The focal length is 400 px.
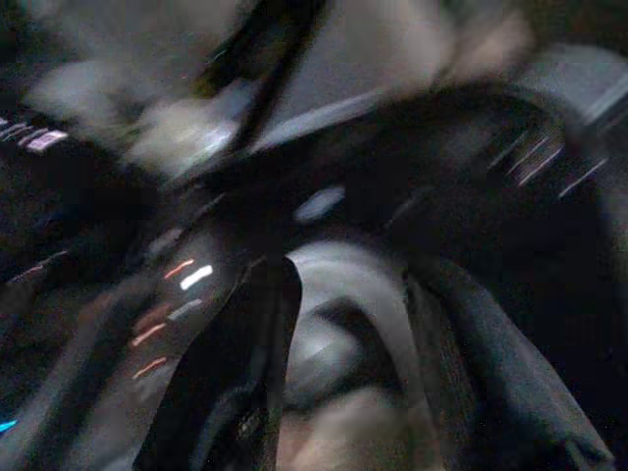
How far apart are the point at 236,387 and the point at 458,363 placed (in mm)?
36

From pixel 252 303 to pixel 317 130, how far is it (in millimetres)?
367

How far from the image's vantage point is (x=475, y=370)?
63 mm

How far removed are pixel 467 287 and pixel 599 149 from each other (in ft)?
0.770

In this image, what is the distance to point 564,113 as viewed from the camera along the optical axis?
0.874ft

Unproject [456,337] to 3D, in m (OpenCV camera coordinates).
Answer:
(0.024, 0.017, 0.068)

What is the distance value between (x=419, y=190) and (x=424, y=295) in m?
0.288

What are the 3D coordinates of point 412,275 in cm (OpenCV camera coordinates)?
(2.3, 0.9, 9.4)

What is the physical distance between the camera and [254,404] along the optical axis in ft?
0.204

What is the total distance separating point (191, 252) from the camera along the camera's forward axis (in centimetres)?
49.6

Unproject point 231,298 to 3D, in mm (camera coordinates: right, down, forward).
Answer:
(-17, 12, 79)

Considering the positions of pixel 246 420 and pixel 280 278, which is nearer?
pixel 246 420

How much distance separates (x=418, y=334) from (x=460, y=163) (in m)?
0.263

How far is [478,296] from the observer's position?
0.074 m

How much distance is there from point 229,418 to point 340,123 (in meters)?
0.368

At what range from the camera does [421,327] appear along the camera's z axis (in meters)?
0.088

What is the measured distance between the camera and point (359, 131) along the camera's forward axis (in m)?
0.386

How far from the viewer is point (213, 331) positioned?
0.233 ft

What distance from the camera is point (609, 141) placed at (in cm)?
24.4

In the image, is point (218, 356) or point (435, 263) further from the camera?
point (435, 263)
